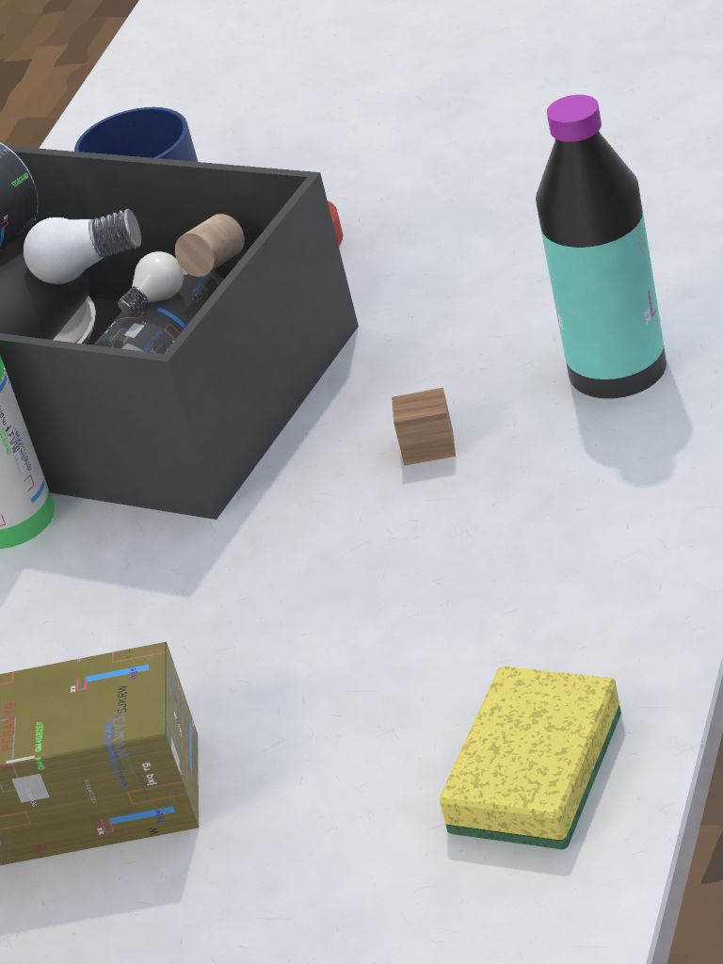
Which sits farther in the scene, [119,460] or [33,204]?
[33,204]

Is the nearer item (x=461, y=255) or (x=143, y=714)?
(x=143, y=714)

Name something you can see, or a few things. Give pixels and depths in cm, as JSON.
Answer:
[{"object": "block", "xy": [423, 426], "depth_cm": 149.8}, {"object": "cylinder", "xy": [209, 245], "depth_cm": 156.6}]

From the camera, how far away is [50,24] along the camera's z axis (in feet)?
12.863

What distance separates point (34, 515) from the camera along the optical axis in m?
1.529

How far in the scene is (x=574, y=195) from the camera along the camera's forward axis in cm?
144.3

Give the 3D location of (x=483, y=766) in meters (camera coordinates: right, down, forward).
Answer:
(0.062, 0.144, 1.266)

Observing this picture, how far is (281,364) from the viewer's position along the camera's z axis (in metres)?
1.557

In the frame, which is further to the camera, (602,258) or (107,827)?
(602,258)

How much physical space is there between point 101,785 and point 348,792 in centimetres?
13.0

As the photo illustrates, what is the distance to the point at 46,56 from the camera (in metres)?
3.838

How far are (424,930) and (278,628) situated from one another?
0.253 m

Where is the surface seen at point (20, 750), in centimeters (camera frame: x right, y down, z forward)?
(-17.5, 13.8, 127.9)

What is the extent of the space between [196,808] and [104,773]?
0.194 feet

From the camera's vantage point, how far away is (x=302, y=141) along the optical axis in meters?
1.844

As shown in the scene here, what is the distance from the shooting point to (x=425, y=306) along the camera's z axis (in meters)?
1.644

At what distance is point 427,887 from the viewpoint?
4.085 feet

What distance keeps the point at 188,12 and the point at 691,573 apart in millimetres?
853
